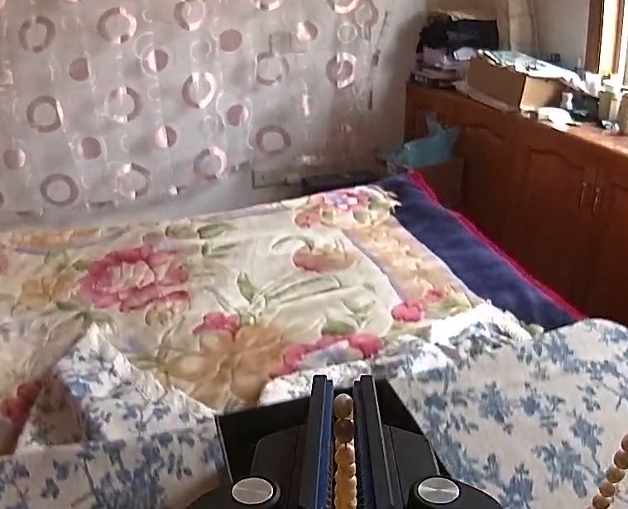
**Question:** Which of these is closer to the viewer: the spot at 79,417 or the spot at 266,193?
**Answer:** Between the spot at 79,417 and the spot at 266,193, the one closer to the camera is the spot at 79,417.

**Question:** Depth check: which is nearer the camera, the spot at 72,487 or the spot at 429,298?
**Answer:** Checking the spot at 72,487 against the spot at 429,298, the one with less depth is the spot at 72,487.

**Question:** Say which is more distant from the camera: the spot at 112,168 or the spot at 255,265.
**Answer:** Between the spot at 255,265 and the spot at 112,168, the one that lies farther from the camera is the spot at 112,168.

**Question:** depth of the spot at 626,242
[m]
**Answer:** The spot at 626,242 has a depth from the camera of 1.35 meters.

